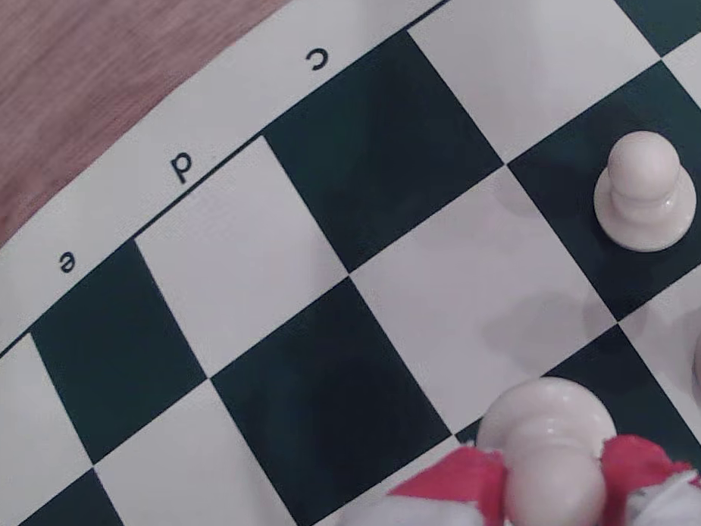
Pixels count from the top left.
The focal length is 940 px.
[request] What's the depth of the spot at (x=552, y=87) in this frame (meters)?
[reply] ~0.18 metres
[request] Find the depth of the spot at (x=259, y=258). Give it in meters.
[reply] ~0.19 metres
[request] Compute the norm of the vector from the spot at (x=181, y=504) to the spot at (x=552, y=87). Give it in meters.
[reply] ~0.11 metres
[request] Work out how far the spot at (x=174, y=472) is from the camera's viewpoint. Give it in meters.
[reply] ~0.19 metres
